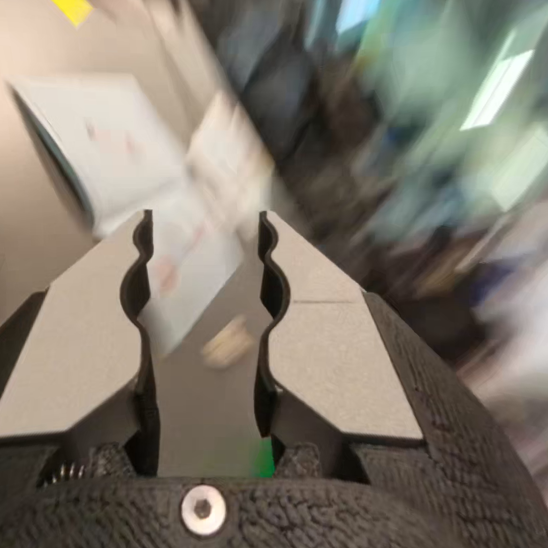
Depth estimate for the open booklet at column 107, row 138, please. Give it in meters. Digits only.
0.30

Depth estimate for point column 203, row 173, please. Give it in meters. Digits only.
0.45

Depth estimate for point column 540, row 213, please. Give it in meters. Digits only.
4.68

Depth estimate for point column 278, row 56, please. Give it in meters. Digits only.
3.23

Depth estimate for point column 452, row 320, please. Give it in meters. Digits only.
2.88

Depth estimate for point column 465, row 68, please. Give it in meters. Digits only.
4.28

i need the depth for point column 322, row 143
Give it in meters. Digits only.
3.34

